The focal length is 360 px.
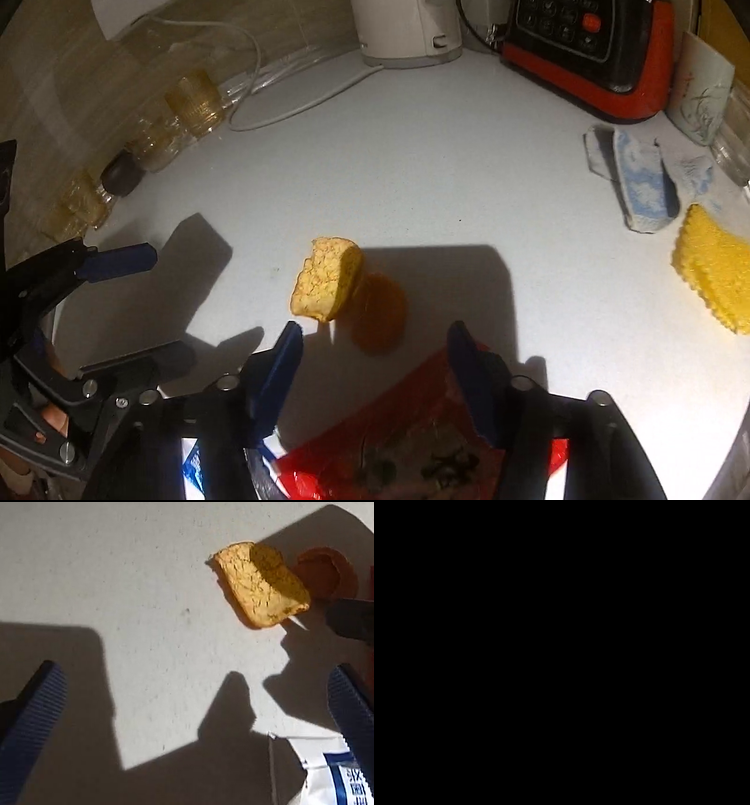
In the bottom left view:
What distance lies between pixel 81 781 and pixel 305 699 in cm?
11.4

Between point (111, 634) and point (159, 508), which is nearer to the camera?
point (111, 634)

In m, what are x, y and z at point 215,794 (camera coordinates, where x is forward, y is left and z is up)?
(0.155, -0.012, -0.066)

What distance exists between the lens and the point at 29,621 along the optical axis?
7.05 inches

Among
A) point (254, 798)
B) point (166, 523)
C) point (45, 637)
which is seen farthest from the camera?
point (166, 523)

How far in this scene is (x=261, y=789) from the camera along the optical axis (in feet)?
0.52

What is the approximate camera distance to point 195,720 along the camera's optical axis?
167 millimetres

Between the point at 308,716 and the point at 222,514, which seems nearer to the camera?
the point at 308,716

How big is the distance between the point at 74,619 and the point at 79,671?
2.9 cm

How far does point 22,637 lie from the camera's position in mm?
176

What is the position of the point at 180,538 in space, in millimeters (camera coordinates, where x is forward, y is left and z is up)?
(204, 4, 68)

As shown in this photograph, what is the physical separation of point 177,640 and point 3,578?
108 mm

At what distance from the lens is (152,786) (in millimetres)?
155

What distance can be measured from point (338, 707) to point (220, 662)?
7.8 cm

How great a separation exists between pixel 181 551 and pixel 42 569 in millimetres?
82

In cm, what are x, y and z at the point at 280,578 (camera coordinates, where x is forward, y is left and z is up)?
(18.5, -5.0, 3.9)

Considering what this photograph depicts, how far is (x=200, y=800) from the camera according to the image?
15.4cm

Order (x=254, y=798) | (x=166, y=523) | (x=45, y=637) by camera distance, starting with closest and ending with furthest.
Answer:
(x=254, y=798) < (x=45, y=637) < (x=166, y=523)

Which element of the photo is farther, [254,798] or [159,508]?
[159,508]

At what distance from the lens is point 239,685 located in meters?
0.17

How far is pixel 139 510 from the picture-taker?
0.691 ft

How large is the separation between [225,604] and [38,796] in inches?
5.41

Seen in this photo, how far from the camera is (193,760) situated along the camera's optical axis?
0.528 ft
